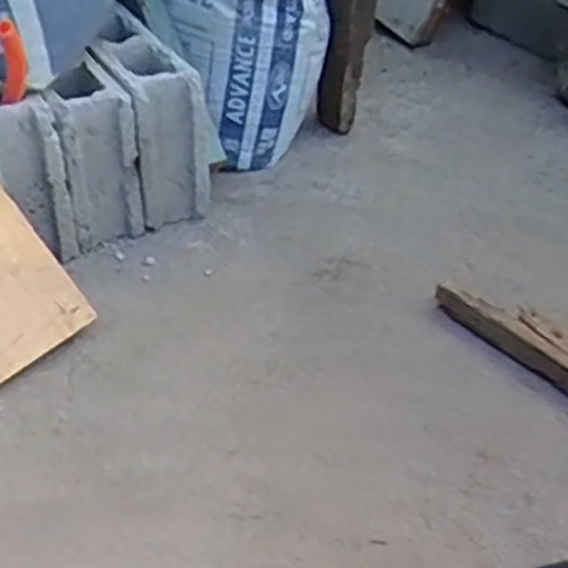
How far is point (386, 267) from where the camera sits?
1.104m

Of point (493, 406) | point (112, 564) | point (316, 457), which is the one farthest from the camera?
point (493, 406)

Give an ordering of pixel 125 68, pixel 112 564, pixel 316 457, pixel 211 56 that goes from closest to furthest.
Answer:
1. pixel 112 564
2. pixel 316 457
3. pixel 125 68
4. pixel 211 56

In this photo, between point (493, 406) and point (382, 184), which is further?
point (382, 184)

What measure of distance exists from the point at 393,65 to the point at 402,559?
3.674 feet

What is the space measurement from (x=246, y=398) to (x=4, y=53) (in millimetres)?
463

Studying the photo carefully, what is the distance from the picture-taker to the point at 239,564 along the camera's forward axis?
0.710 meters

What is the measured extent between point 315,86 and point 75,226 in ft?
1.511

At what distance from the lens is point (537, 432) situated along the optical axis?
0.877 meters

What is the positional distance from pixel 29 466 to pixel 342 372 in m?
0.358

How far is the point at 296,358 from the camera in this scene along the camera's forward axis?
36.84 inches

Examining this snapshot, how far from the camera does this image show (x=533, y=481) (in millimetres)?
820

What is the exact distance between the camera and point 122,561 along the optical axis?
70.7 centimetres

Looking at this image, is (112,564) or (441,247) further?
(441,247)

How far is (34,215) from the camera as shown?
3.287ft

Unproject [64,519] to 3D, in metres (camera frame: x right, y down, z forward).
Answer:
(-0.207, 0.222, 0.744)

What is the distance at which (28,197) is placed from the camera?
3.244 ft

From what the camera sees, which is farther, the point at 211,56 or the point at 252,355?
the point at 211,56

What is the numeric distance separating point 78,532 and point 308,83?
2.587 feet

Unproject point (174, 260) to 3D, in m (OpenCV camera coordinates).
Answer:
(-0.145, -0.030, 1.074)

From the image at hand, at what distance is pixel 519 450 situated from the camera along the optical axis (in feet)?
2.809

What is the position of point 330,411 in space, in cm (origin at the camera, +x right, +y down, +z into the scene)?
(5.0, 13.8, 87.1)

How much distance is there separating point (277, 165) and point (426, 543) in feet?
2.251
